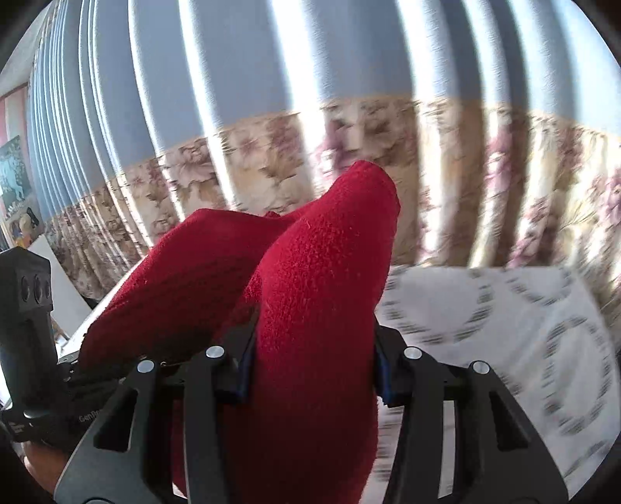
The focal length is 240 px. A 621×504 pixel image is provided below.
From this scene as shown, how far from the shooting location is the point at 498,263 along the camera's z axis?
1.330 ft

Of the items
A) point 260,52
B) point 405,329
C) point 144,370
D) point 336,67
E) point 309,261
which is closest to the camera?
point 144,370

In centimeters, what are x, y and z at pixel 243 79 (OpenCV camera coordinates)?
(-13.3, -33.8, 37.7)

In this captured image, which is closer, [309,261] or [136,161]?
[309,261]

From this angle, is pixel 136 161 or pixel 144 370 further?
pixel 136 161

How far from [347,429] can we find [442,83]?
40.8 centimetres

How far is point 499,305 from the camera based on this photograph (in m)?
0.241

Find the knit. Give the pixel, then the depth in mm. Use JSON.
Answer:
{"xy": [318, 290], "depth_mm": 97}

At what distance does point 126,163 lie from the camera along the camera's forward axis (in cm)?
55.3

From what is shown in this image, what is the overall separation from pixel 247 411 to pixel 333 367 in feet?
0.117

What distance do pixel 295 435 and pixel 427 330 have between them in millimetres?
240

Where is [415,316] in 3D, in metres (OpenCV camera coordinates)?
(0.132, 0.085, 0.272)

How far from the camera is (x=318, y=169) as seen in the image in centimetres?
42.4

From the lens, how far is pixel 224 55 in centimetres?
33.7

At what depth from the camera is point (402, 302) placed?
0.295 meters

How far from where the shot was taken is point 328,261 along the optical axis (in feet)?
0.345

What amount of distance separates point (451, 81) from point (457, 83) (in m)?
0.020

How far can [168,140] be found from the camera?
1.698 feet
